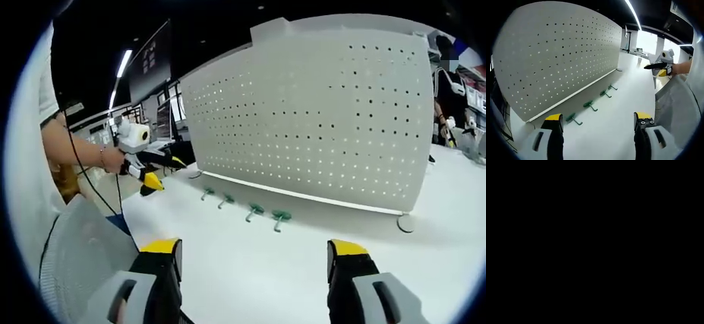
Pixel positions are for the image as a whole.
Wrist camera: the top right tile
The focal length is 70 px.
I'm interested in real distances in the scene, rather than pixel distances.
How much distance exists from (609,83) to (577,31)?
30.9cm

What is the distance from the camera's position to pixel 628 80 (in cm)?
44.7

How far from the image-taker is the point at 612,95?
312mm

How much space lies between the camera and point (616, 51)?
0.494 meters

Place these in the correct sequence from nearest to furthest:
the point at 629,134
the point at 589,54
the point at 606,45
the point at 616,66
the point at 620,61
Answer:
1. the point at 629,134
2. the point at 589,54
3. the point at 606,45
4. the point at 616,66
5. the point at 620,61

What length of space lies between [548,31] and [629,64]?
2.842 ft

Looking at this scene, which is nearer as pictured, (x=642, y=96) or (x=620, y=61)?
(x=642, y=96)

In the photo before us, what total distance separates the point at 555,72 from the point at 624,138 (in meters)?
0.295

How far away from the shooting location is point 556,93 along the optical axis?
0.734ft

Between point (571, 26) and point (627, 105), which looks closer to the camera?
point (571, 26)

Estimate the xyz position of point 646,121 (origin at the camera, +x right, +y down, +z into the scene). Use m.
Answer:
(0.061, 0.050, 0.063)

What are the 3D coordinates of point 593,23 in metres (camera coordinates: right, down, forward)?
(-0.018, -0.243, 0.221)

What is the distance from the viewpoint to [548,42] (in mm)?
137

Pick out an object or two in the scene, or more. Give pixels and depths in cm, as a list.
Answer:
- white table (624, 106): 25.7 cm
- white pegboard (560, 56): 18.8 cm

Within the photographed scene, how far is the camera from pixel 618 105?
26.2 cm

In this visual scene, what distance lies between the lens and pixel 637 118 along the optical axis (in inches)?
2.90

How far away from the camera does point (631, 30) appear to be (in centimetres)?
389.0

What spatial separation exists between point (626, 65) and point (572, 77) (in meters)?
0.654
